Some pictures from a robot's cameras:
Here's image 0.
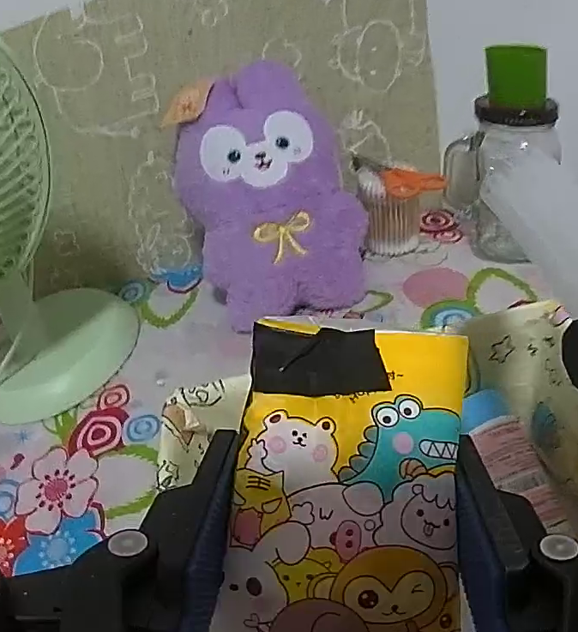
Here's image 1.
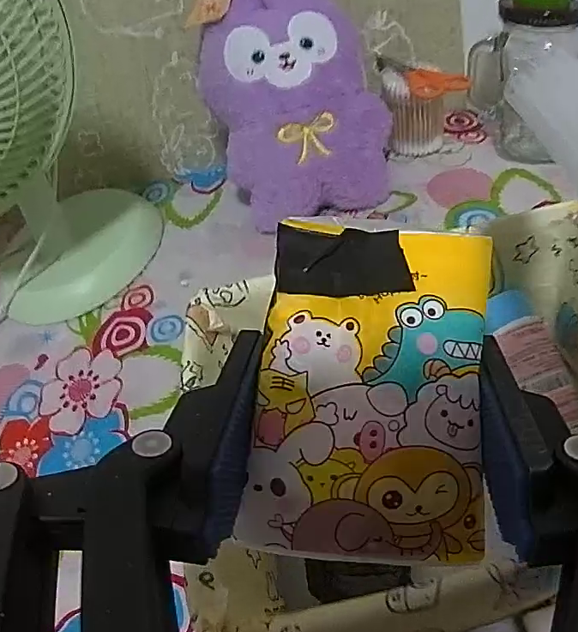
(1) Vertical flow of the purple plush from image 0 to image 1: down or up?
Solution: up
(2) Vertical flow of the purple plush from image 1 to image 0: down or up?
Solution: down
